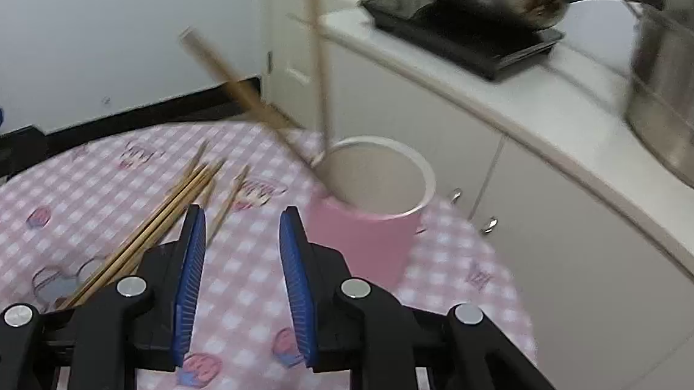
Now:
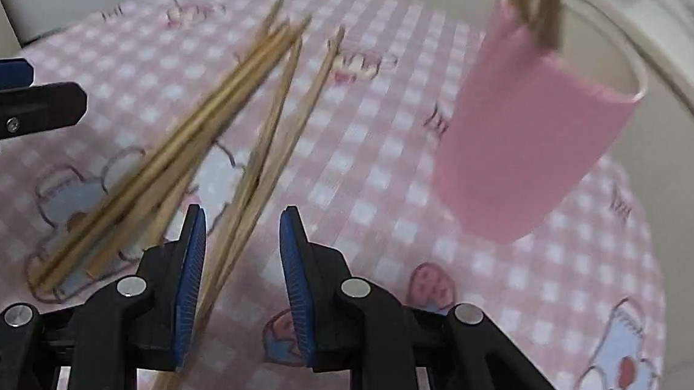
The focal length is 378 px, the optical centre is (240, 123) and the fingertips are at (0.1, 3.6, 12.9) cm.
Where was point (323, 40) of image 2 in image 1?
[232, 177]
